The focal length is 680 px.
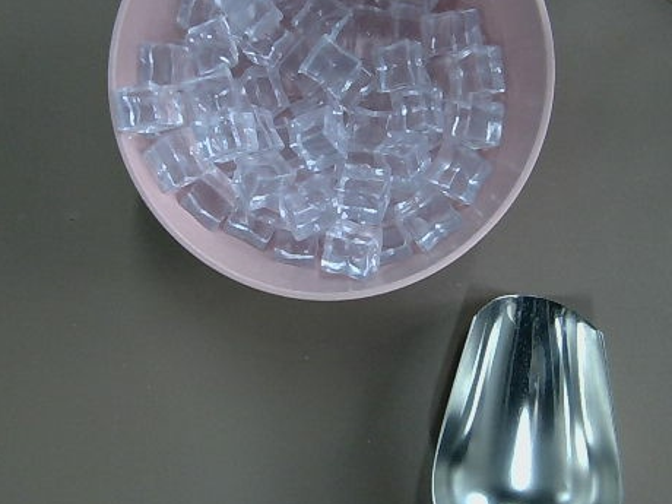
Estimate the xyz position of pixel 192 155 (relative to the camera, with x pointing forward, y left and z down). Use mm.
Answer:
(324, 69, -47)

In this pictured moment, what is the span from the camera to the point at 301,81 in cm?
34.6

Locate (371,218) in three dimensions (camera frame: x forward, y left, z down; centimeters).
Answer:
(33.0, -1.7, -1.6)

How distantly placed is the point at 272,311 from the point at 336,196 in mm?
101

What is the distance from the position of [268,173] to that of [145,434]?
190 millimetres

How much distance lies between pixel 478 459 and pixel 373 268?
131mm

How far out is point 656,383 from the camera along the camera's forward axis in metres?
0.387

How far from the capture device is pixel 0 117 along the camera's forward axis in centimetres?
41.0

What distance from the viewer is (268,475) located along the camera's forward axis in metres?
0.409

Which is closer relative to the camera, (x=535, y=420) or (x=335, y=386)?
(x=535, y=420)

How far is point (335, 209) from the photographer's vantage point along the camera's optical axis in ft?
1.089

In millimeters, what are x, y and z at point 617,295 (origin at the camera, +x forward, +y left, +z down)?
(385, -159, 25)

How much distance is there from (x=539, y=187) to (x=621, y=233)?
0.169 feet

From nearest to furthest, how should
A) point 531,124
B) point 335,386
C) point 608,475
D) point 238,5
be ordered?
point 531,124 < point 238,5 < point 608,475 < point 335,386

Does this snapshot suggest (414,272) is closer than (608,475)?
Yes

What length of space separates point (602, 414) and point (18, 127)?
0.377 meters

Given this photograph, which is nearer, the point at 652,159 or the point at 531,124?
the point at 531,124

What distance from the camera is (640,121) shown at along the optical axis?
0.378 meters

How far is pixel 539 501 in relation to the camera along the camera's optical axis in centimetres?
36.9

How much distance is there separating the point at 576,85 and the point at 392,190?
0.436 feet

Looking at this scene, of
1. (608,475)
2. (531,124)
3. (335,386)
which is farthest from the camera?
(335,386)

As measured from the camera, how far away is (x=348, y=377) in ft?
1.318

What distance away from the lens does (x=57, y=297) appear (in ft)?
1.359
